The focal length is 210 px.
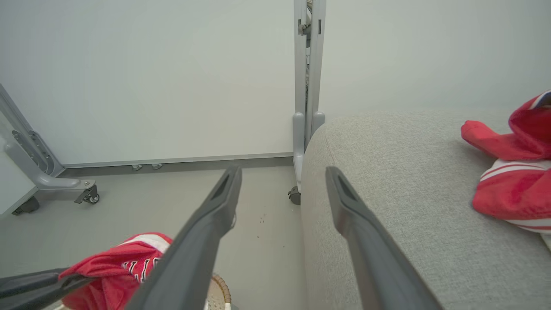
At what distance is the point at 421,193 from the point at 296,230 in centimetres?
42.0

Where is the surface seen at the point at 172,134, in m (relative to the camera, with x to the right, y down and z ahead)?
(-0.357, -0.072, 0.738)

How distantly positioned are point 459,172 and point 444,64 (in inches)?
21.57

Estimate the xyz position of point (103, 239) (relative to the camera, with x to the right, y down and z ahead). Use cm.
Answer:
(-51.2, 25.4, 61.6)

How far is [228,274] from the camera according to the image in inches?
20.15

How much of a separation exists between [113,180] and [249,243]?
64.8cm

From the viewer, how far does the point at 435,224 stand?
0.199 metres

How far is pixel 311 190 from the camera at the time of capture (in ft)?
1.188

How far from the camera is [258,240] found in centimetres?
58.3

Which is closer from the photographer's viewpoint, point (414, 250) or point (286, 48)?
point (414, 250)

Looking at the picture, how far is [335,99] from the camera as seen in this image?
67.1 cm

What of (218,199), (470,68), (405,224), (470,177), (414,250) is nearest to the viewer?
(218,199)

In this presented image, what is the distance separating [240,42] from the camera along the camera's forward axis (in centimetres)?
58.2

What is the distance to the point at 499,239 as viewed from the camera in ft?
0.571

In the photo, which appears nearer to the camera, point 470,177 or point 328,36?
point 470,177

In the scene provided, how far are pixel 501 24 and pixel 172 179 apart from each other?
3.802 ft

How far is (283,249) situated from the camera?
1.822ft

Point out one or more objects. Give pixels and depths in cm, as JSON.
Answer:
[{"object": "pale wall", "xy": [151, 78], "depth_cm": 62.9}]
